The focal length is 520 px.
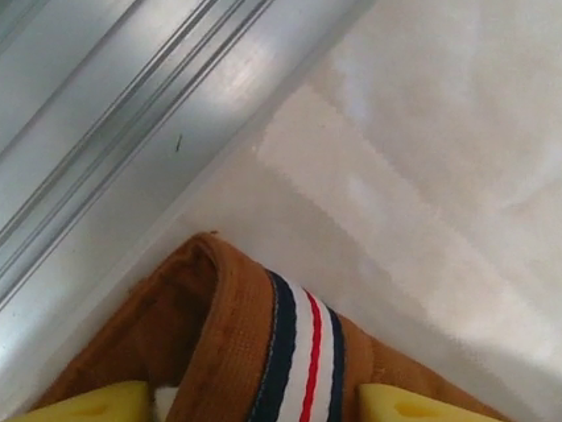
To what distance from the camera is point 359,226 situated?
10.2 centimetres

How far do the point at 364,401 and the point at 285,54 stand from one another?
64 millimetres

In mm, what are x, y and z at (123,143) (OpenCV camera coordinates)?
(-30, -13, 97)

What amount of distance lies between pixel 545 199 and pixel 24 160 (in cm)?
10.5

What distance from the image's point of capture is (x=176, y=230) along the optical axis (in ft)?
0.304

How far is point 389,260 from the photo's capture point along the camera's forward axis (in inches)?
4.13

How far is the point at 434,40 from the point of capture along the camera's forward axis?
0.100 metres

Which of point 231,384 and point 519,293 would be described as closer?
point 231,384

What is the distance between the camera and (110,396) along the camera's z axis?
0.081 m

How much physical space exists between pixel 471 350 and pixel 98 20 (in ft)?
0.333

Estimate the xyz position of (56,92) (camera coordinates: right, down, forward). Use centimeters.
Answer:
(-4.3, -2.2, 9.6)

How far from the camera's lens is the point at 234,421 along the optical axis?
0.070m

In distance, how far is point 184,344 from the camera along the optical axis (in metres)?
0.089

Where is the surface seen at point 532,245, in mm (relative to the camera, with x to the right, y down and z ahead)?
(53, 7, 112)

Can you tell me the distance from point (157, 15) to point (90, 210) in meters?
0.039

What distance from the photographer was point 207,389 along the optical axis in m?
0.071

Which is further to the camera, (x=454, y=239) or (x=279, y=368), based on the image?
(x=454, y=239)

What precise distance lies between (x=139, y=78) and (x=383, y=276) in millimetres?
61

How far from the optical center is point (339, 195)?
3.94 inches
